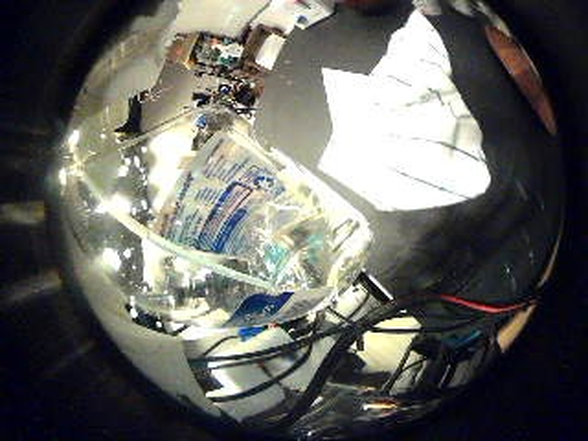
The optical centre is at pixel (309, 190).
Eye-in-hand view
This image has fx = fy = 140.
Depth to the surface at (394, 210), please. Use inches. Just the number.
8.9
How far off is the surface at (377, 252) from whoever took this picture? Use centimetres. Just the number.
24.6
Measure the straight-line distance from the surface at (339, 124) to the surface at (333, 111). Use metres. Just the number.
0.041
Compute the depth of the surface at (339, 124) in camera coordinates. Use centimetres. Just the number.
27.9
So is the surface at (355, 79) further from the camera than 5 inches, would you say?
Yes.
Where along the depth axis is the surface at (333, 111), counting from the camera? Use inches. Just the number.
11.4
